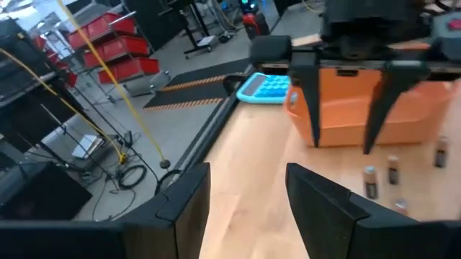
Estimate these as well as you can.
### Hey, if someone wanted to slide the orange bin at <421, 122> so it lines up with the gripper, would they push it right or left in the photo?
left

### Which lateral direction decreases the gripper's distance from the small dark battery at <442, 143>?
right

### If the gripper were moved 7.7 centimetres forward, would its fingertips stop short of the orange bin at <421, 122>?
yes

